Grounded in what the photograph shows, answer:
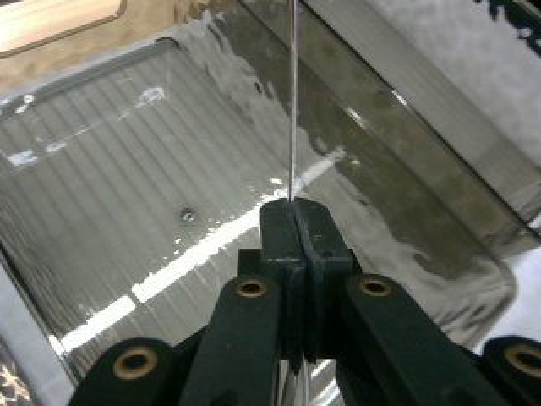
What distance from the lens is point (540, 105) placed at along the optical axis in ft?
0.903

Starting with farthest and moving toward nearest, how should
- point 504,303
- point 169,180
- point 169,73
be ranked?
point 169,73, point 169,180, point 504,303

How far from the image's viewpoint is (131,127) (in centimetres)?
23.4

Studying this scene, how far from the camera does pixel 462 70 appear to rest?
0.305 meters

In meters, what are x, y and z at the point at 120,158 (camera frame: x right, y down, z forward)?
(-0.092, -0.028, 0.224)

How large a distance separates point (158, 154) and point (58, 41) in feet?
0.301

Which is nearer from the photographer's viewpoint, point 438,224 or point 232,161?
point 438,224

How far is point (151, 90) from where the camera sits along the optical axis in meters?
0.250

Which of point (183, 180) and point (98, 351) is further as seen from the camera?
point (183, 180)

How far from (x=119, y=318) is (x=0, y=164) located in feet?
0.374

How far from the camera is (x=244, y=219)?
223mm

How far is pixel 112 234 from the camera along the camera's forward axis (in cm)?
20.3

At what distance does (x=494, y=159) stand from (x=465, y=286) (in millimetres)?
159

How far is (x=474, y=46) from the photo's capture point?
29.1 centimetres

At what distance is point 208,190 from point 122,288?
7.5 cm

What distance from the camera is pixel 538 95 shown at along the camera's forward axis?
27.3 cm

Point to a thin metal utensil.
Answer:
(293, 102)

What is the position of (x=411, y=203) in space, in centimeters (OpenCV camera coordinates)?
(6.8, 0.0, 17.8)
